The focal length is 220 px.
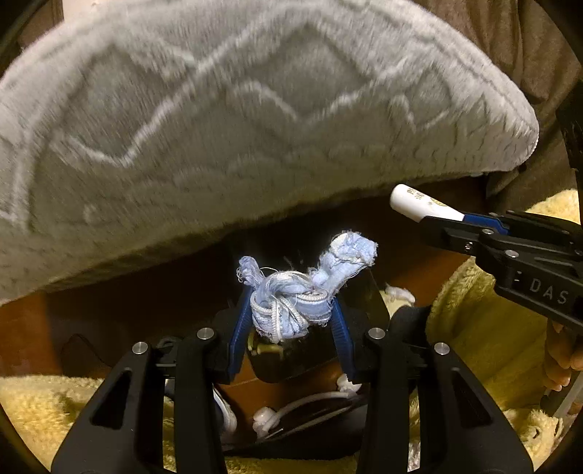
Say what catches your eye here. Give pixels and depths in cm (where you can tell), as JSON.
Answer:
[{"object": "dark bin", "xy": [292, 365]}, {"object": "grey plush bedspread", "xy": [237, 109], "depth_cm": 8.9}]

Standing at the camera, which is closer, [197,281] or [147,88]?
[147,88]

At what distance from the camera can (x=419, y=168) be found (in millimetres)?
196

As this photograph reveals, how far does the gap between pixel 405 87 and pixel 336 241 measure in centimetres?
10.8

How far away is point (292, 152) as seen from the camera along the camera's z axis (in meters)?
0.125

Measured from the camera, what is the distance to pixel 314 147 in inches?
5.02

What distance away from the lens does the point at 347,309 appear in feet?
0.313

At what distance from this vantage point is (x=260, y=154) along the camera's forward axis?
0.117 metres

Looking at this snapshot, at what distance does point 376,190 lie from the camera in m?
0.214

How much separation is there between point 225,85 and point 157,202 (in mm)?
74

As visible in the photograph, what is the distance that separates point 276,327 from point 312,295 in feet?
0.074

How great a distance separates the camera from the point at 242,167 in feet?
0.395

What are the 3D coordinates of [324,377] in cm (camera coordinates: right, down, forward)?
(7.1, 31.8, 42.5)

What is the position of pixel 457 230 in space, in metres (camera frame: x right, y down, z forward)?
(0.094, -0.002, 0.102)

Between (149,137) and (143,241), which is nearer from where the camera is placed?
(149,137)

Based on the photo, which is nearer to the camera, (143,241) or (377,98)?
(377,98)

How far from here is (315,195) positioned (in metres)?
0.180

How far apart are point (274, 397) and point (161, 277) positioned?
1.227 ft
